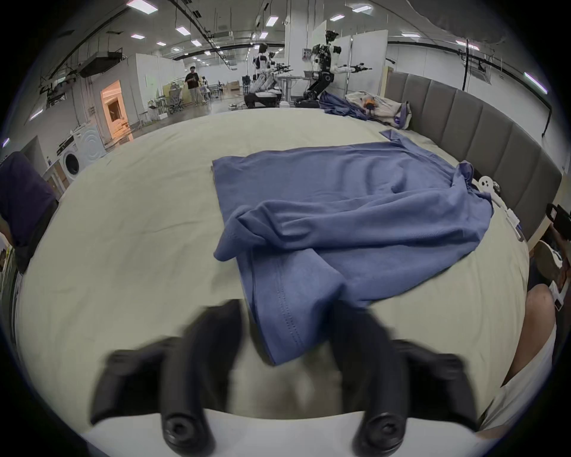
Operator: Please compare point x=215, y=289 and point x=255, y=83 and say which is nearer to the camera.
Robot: point x=215, y=289
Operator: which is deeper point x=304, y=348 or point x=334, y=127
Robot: point x=334, y=127
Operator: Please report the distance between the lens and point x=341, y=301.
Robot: 9.8cm
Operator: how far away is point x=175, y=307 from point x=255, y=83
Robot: 427.8cm
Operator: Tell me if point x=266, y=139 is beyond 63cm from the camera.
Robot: no
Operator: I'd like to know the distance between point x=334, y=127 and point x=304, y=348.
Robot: 55.9cm
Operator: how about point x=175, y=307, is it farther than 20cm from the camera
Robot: no
